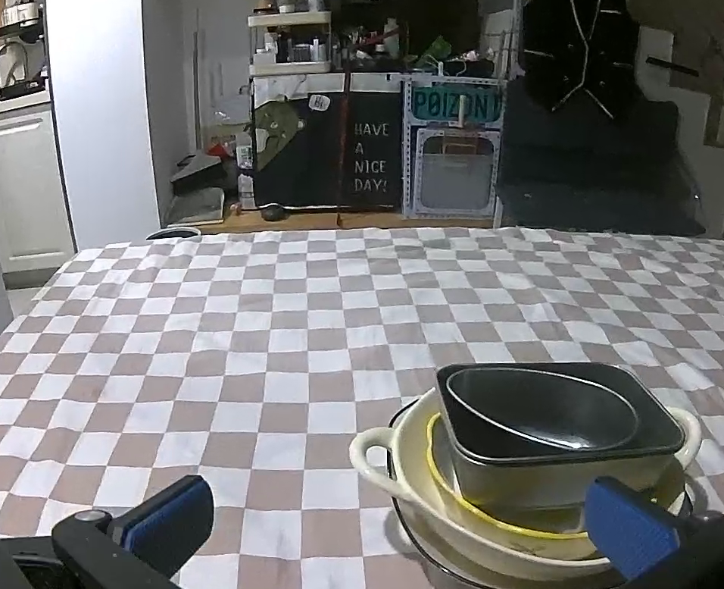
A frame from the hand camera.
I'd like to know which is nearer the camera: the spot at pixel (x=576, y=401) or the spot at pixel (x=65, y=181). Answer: spot at pixel (x=576, y=401)
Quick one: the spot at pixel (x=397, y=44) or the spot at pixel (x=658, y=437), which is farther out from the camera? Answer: spot at pixel (x=397, y=44)
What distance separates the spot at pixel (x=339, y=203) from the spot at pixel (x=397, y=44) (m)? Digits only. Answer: 0.73
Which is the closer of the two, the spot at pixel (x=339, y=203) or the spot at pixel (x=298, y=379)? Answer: spot at pixel (x=298, y=379)
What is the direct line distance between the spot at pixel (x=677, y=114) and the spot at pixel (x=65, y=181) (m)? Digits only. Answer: 2.66
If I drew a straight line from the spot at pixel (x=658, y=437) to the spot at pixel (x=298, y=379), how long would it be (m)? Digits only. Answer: 0.31
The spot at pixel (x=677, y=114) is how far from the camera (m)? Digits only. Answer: 2.09
